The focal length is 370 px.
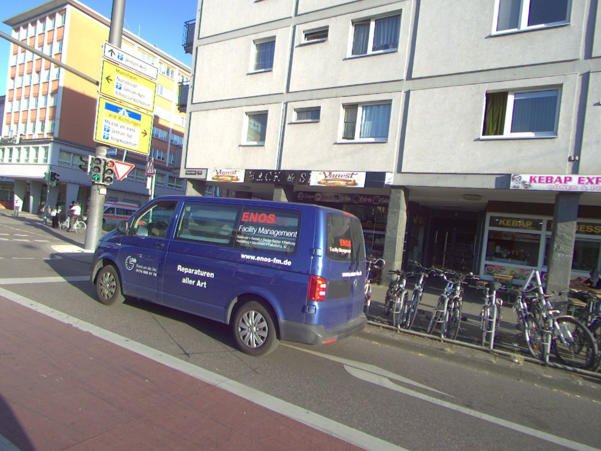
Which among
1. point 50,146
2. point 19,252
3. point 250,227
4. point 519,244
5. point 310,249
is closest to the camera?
point 310,249

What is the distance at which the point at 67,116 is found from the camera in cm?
3977

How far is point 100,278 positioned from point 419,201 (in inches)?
463

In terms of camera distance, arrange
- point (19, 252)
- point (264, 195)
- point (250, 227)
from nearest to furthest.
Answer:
1. point (250, 227)
2. point (19, 252)
3. point (264, 195)

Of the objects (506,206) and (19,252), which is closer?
(19,252)

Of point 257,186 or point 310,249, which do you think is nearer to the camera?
point 310,249

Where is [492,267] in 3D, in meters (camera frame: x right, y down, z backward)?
(6.38, 1.34, -12.66)

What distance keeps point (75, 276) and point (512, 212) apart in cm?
1282

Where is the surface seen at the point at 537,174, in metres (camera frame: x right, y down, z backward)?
(6.10, -1.26, -9.94)

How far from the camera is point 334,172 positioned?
12.8m

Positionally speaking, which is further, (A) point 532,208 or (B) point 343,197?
(B) point 343,197

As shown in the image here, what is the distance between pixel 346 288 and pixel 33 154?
48.1 metres

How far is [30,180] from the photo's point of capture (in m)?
43.9

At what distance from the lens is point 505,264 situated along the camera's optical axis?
1248 centimetres

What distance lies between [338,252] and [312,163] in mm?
8994

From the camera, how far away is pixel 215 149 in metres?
15.5

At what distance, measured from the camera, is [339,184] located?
1268cm

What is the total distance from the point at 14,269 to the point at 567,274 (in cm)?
1322

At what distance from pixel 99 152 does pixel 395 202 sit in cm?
4133

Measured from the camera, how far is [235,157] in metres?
14.9

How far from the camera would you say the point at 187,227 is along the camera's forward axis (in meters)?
5.81

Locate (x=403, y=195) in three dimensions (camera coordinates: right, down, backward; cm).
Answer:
(322, -90, -1186)

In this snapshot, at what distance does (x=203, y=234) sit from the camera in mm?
5761
